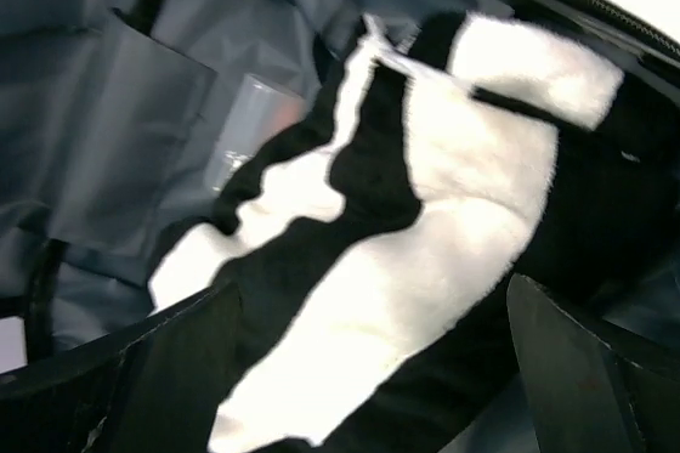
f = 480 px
Which direction, left or right, aligns the end effector with the cloth at pixel (413,243)?
My answer: right.
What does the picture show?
A fuzzy black and white fabric item lies on dark, shiny material, with dark gripper fingers at the bottom of the view.
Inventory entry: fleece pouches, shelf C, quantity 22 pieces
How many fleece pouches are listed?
The entry lists 22 pieces.
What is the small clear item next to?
It is next to the fuzzy black and white fabric item.
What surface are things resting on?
They are resting on a dark, shiny, wrinkled material, like the lining of a bag.
